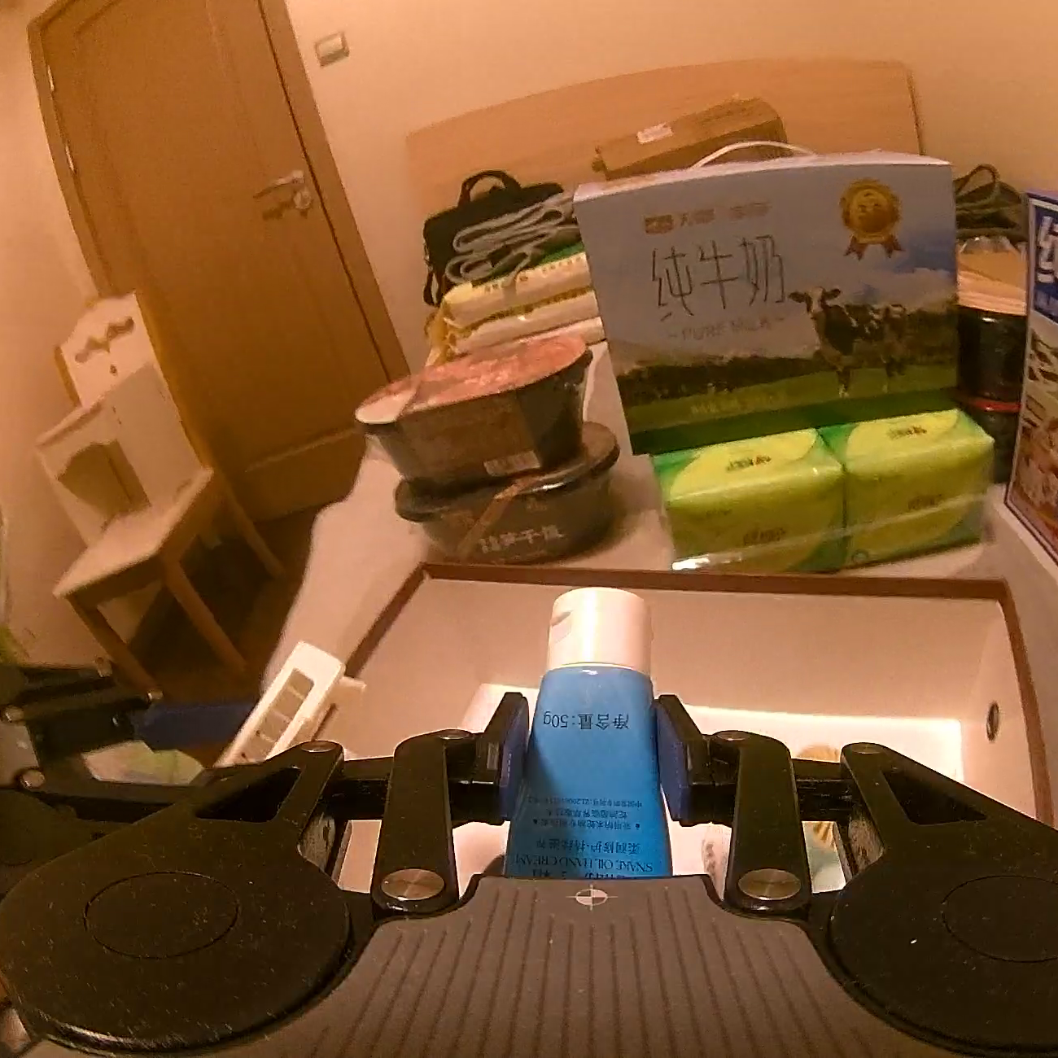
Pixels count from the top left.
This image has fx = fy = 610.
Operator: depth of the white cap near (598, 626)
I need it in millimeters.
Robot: 143
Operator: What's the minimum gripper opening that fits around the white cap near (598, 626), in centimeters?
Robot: 2.4
